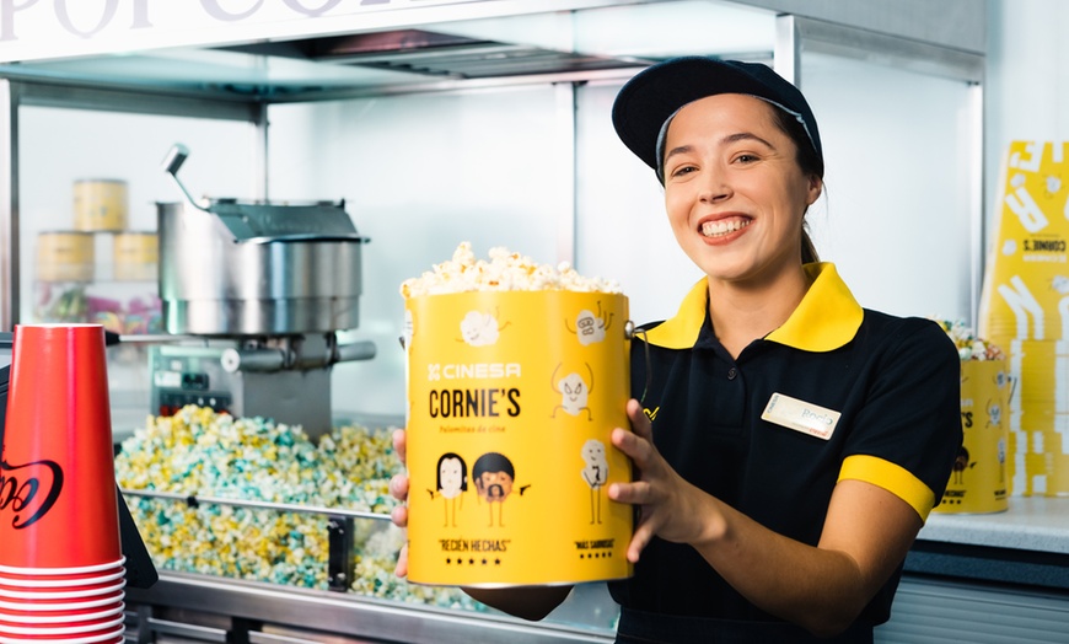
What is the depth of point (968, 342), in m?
2.08
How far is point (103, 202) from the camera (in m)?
3.10
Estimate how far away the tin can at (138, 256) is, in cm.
311.5
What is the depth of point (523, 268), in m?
0.95
